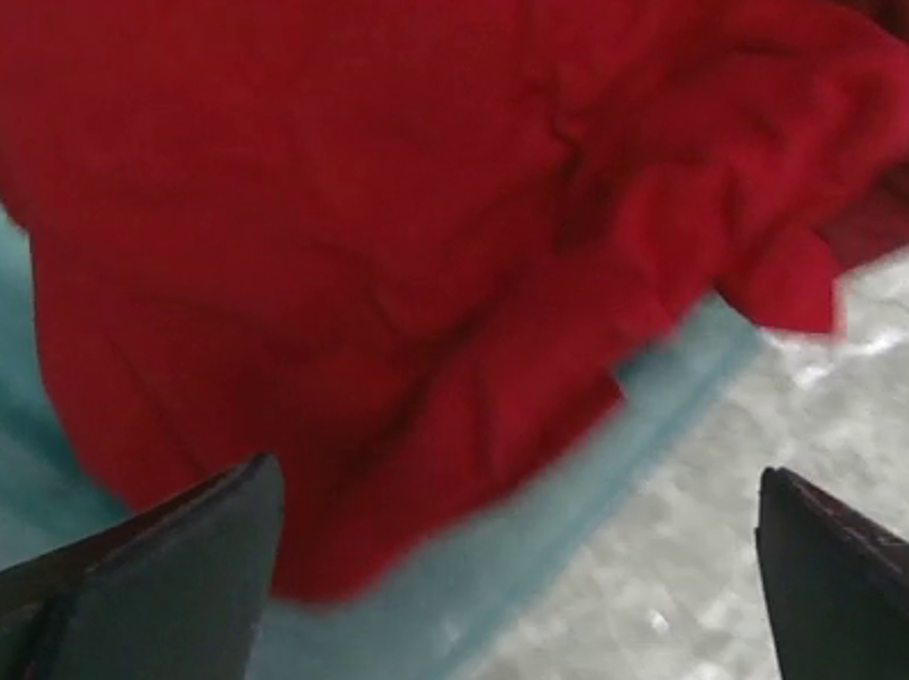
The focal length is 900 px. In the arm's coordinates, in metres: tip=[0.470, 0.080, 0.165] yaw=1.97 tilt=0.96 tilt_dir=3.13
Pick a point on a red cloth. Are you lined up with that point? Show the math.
Red cloth: at (375, 126)
Going straight down, the gripper lands at: (343, 433)
Error right in the image ≈ 0.009 m
Error up in the image ≈ 0.083 m
Image right, in the arm's axes = (cos(yaw), sin(yaw)) = (cos(1.97), sin(1.97)) = (-0.389, 0.921)
Image up, in the arm's axes = (-sin(yaw), cos(yaw)) = (-0.921, -0.389)
Move = error right · image right + error up · image up = 0.009 · (-0.389, 0.921) + 0.083 · (-0.921, -0.389) = (-0.080, -0.024) m
Target = tip + move = (0.470, 0.080) + (-0.080, -0.024) = (0.390, 0.056) m
Distance to move = √((-0.080)² + (-0.024)²) = 0.084 m
Lined up (within 0.02 m)? 0.084 ≥ 0.02, so no
